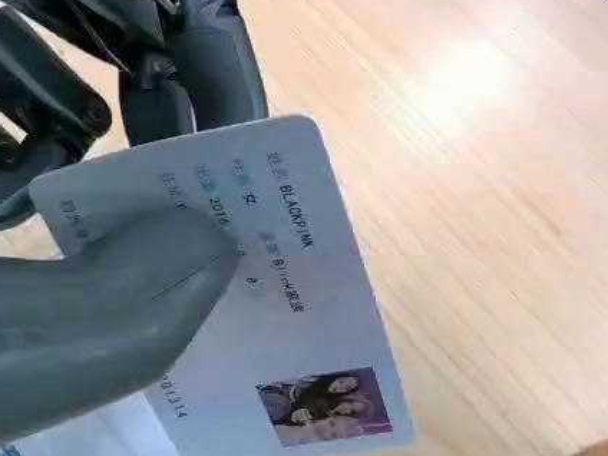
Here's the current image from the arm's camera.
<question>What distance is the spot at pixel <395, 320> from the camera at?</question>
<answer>25.9 cm</answer>
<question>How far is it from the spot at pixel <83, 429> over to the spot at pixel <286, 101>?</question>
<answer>18.4 cm</answer>
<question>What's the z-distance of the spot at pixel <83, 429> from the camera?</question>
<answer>16.8 cm</answer>
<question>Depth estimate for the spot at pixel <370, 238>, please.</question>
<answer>27.6 cm</answer>
